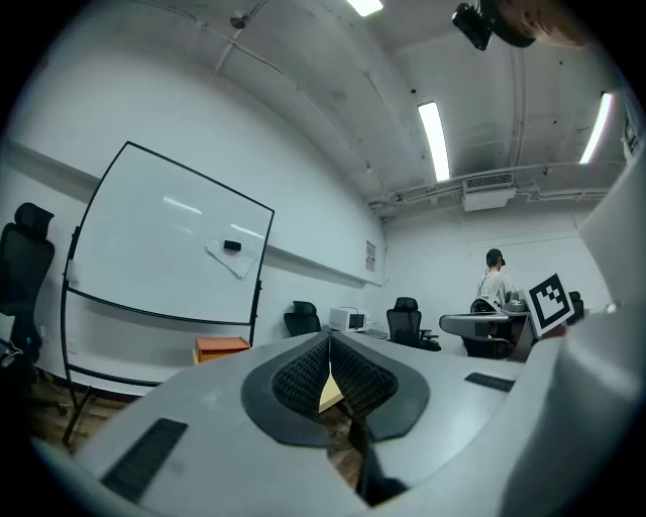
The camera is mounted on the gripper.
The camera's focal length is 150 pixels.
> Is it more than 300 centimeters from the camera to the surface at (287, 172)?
no
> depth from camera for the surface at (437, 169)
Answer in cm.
160.9
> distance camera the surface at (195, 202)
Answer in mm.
731
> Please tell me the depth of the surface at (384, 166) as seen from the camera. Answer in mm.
2213
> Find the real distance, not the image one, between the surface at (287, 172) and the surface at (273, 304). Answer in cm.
138.3
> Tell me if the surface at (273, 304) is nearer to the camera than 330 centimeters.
yes
